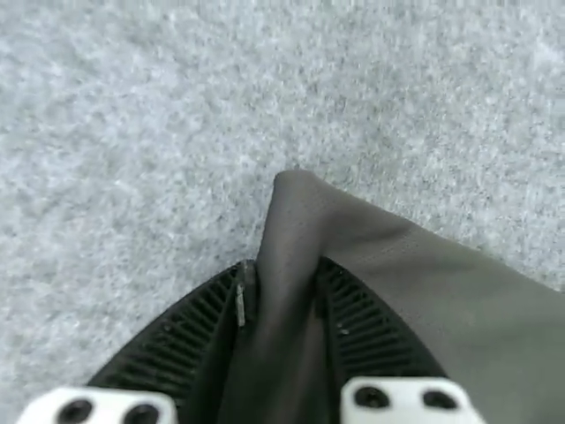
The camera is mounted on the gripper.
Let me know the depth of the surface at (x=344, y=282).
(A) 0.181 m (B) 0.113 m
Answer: B
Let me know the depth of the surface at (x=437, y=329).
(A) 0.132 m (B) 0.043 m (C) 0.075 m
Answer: A
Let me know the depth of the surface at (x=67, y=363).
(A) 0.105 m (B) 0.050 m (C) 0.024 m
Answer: A
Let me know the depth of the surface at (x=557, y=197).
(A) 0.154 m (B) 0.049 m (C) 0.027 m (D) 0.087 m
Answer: A
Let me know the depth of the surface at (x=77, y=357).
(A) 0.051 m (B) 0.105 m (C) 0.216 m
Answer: B
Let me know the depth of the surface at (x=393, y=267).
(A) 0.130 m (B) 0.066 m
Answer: A
